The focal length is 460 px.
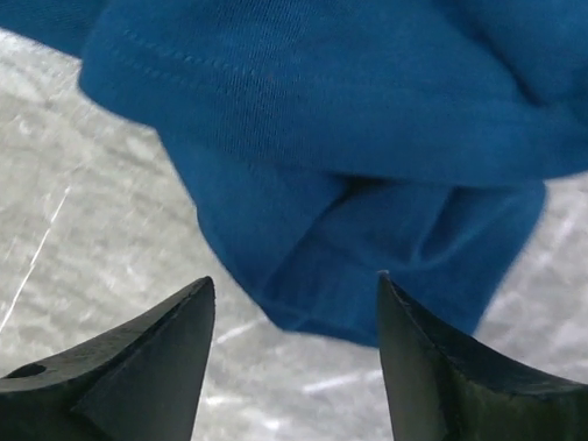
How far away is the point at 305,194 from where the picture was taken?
0.395 ft

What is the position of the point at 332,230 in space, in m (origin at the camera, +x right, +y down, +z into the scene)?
(0.011, 0.003, 0.131)

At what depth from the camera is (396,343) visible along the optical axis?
0.361ft

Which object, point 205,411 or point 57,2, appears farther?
point 205,411

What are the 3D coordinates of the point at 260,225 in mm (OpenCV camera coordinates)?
(-9, 1, 126)

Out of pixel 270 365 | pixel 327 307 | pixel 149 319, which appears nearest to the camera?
pixel 149 319

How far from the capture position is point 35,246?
16.6cm

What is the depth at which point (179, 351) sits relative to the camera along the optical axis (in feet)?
0.362

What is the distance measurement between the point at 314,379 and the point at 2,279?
0.428ft

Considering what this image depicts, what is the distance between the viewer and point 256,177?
12.1 cm

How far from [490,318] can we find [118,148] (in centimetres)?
15.9

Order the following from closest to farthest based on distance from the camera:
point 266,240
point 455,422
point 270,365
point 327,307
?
1. point 455,422
2. point 266,240
3. point 327,307
4. point 270,365

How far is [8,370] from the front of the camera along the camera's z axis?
19.2cm

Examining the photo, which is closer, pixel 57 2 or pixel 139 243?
pixel 57 2

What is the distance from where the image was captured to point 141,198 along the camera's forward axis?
15.9 cm

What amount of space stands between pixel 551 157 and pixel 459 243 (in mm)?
38

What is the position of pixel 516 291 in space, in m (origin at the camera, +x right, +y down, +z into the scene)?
(0.091, 0.029, 0.184)

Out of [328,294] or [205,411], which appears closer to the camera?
[328,294]

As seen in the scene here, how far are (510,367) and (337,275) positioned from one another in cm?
7.1

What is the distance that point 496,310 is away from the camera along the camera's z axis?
188 mm

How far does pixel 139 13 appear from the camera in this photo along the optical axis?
103mm

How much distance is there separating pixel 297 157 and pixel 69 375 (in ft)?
0.228

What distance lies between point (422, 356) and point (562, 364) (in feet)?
0.525
